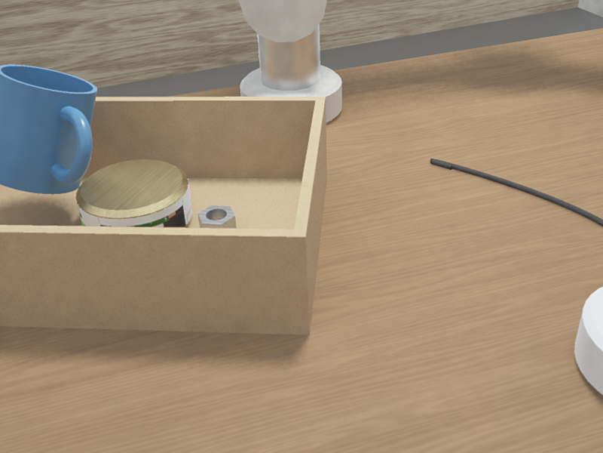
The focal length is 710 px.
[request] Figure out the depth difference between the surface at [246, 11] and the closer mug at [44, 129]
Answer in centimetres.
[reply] 13.7 cm.
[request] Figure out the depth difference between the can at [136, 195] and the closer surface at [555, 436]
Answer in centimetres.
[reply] 15.1 cm.
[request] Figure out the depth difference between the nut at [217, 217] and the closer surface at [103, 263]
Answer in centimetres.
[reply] 12.1 cm.
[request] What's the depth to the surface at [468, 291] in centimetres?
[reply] 47.9 cm.
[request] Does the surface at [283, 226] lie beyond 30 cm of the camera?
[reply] Yes.
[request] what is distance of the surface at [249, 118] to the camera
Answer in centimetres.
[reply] 58.2 cm.
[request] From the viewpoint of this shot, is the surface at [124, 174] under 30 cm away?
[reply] No.
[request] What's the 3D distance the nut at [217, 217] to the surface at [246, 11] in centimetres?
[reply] 20.3 cm.
